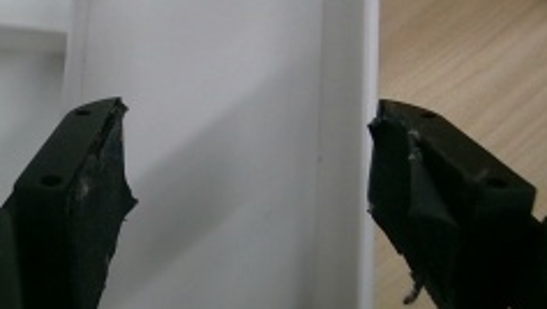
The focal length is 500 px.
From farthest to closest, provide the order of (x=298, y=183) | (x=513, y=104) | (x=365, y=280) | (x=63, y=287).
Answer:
(x=513, y=104) → (x=298, y=183) → (x=365, y=280) → (x=63, y=287)

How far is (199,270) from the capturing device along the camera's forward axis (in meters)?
0.151

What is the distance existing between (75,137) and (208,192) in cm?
7.3

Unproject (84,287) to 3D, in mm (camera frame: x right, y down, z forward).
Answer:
(-29, 20, 76)

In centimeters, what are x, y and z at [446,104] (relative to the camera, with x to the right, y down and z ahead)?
(5.6, -1.7, 17.3)

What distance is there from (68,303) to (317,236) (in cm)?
9.7

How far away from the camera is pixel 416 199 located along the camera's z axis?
86 mm

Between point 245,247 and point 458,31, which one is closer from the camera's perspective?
point 245,247

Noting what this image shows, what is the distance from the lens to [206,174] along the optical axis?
152mm

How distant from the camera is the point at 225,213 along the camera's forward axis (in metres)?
0.153

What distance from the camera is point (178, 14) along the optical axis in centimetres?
15.0

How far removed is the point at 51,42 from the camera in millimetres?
132

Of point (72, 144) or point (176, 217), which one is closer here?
point (72, 144)

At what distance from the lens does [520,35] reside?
0.181 metres

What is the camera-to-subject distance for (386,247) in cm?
16.6

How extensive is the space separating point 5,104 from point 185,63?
5.4 cm

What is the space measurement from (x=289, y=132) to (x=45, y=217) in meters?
0.099

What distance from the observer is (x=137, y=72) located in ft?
0.480

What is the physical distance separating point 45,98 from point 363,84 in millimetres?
91

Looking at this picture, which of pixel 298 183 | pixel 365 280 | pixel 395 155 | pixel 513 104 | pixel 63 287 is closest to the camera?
pixel 63 287

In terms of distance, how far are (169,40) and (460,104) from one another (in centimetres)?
9.8

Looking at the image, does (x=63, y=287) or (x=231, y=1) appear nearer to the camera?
(x=63, y=287)

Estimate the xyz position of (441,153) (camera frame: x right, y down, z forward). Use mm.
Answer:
(26, 0, 83)
